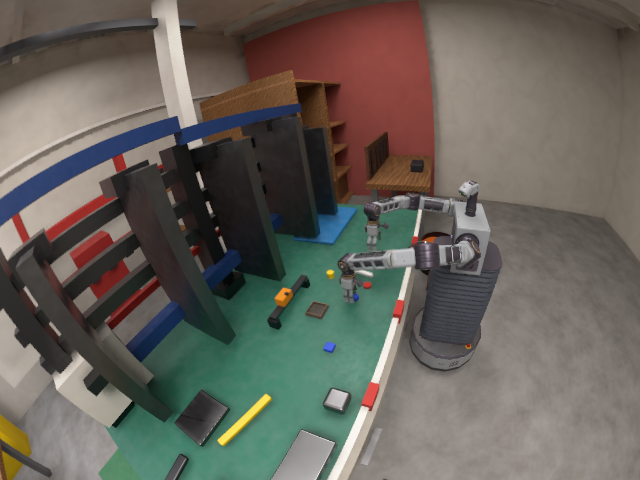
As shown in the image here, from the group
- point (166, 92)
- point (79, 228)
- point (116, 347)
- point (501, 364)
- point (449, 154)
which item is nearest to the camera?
point (79, 228)

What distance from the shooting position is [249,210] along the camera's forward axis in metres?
1.22

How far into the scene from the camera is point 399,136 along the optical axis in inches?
154.73

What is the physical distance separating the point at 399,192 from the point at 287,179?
3.41m

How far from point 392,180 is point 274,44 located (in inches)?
147.40

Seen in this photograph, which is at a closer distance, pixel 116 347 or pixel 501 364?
pixel 116 347

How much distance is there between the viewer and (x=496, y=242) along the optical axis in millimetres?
2850

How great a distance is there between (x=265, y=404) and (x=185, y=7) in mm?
4581

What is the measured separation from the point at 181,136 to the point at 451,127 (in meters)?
4.27

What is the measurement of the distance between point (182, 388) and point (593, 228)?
603.3cm

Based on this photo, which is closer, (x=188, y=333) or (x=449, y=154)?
(x=188, y=333)

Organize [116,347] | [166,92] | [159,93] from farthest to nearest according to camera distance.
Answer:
1. [159,93]
2. [166,92]
3. [116,347]

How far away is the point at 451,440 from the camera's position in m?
1.11

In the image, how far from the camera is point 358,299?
1.28 meters

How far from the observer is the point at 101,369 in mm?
488

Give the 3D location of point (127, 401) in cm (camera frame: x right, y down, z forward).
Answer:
(-91.0, 76.4, 72.5)

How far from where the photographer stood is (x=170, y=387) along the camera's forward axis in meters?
0.90

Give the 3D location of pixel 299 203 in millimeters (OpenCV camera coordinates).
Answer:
(-143, -254, 1694)

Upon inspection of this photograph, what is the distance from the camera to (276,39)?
3.69 metres

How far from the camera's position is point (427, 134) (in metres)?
3.69

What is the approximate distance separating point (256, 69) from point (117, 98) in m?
2.97

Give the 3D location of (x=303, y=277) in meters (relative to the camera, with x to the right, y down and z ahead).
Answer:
(-0.096, 0.218, 1.411)

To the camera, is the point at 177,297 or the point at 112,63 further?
the point at 112,63
